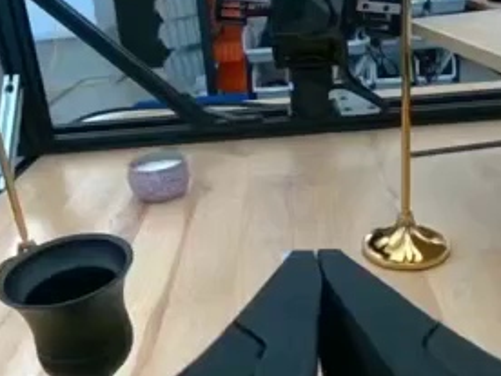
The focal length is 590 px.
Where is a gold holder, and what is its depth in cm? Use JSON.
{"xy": [405, 247], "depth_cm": 44.5}
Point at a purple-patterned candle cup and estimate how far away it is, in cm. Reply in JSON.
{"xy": [158, 169], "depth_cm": 58.2}
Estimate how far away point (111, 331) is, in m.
0.14
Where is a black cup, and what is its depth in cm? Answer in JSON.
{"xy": [62, 280], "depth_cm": 14.6}
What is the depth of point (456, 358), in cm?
6.5
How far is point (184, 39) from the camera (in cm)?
274.9
